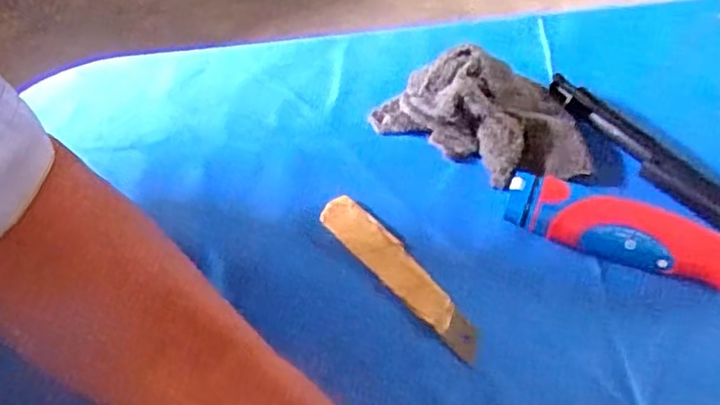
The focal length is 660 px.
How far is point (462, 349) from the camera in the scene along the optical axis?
0.33 metres

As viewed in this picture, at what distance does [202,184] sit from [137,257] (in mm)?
115

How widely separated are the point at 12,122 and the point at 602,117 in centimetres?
31.7

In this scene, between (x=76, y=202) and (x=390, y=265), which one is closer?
(x=76, y=202)

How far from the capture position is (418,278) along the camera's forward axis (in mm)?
349

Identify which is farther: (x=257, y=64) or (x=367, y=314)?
(x=257, y=64)

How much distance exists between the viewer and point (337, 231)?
0.37m

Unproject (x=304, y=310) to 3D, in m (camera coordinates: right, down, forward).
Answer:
(-0.029, 0.057, 0.345)

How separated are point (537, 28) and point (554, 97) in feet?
0.25

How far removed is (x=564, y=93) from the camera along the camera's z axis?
1.333 feet

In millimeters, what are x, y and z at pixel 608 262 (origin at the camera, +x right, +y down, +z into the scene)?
(128, 31, 339)

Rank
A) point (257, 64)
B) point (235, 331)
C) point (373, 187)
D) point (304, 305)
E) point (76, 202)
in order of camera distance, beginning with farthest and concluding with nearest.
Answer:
1. point (257, 64)
2. point (373, 187)
3. point (304, 305)
4. point (76, 202)
5. point (235, 331)

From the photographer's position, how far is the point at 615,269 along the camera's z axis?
33.8 cm

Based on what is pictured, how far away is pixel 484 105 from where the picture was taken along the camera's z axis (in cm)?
37.4

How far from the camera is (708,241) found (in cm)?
33.2

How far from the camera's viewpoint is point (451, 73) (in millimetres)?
393

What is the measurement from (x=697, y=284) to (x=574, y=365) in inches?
3.05

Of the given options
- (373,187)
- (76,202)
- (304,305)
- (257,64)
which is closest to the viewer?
(76,202)

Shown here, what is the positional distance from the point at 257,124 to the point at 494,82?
0.15 m

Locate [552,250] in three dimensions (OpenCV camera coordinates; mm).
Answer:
(102, 26, 348)

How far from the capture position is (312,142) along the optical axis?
41.6cm

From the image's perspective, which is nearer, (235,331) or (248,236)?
(235,331)

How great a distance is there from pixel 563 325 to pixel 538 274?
29 millimetres
